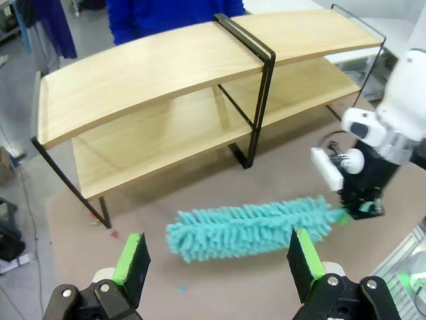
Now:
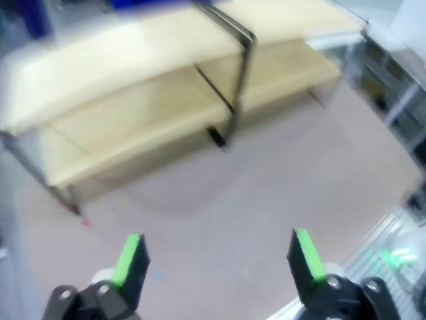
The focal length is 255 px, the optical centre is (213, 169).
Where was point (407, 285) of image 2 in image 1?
[425, 309]
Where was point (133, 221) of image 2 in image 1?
[160, 236]
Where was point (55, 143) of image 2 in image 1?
[89, 158]
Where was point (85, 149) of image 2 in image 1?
[118, 165]
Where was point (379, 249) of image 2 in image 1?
[398, 272]
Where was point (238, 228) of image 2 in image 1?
hidden
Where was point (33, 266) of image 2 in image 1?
[59, 270]
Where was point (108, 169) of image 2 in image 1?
[138, 185]
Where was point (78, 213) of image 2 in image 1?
[109, 226]
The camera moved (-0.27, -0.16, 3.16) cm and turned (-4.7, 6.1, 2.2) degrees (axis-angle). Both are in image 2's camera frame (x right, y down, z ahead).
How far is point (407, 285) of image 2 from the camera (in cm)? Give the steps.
Match in image 1: (425, 309)
Lens distortion: too large to triangulate
Depth ≈ 66.4 cm
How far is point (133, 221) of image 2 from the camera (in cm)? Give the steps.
Match in image 1: (160, 236)
Lens distortion: small
Without the rotation = (160, 236) rotated by (4.7, -6.1, -2.2) degrees = (134, 218)
Parallax in y = 218 − 221 = -3 px, too small to triangulate
Depth ≈ 56.9 cm
